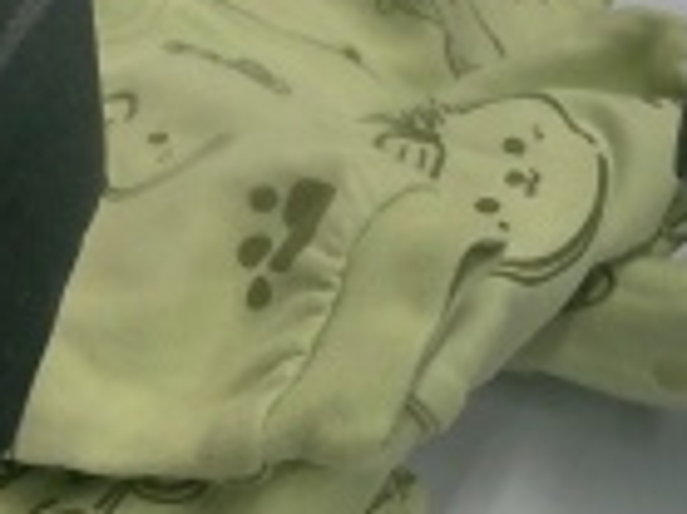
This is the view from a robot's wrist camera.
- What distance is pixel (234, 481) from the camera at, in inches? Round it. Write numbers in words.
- Nine inches
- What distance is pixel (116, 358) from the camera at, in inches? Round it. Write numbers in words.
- Ten inches
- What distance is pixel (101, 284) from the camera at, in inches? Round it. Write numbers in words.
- Ten inches
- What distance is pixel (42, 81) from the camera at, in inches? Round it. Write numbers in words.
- Four inches
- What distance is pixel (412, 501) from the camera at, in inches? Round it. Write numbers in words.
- Ten inches
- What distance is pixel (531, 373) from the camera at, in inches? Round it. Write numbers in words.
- Thirteen inches
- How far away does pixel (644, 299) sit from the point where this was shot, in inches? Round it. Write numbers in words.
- Eleven inches
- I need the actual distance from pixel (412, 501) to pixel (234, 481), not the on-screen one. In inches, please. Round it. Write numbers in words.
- Two inches
